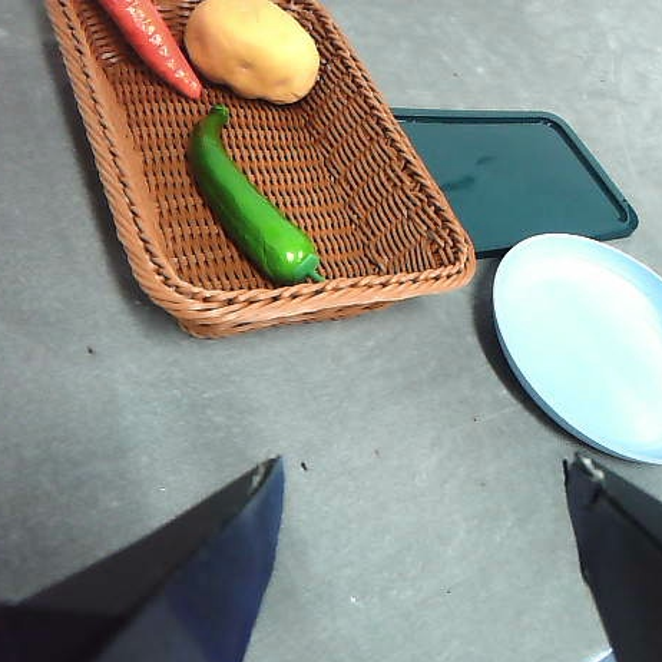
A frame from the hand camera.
Measured along the approach axis, the fingertips are short of the carrot by 14 inches.
The forward distance from the fingertips along the gripper's axis to the wicker basket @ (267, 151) is 14 inches.
As shown by the wrist cam, the gripper reaches the pepper in aim by moving up.
To aim the arm at the carrot, jog it 7 inches left and 4 inches up.
The lateral move that lines the hand up with the round orange-yellow fruit is 5 inches left.
The left-right offset of the pepper with respect to the end effector is 4 inches left.
